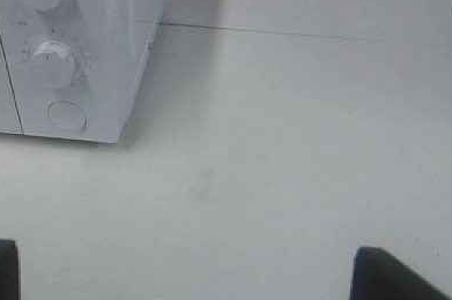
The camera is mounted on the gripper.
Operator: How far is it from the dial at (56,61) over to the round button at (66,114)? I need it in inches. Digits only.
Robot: 2.8
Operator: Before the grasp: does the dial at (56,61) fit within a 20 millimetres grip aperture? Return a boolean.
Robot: False
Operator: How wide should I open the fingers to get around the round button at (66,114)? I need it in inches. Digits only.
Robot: 1.3
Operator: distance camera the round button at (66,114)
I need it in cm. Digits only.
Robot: 52.6
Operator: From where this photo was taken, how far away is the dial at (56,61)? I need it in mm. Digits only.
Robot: 468
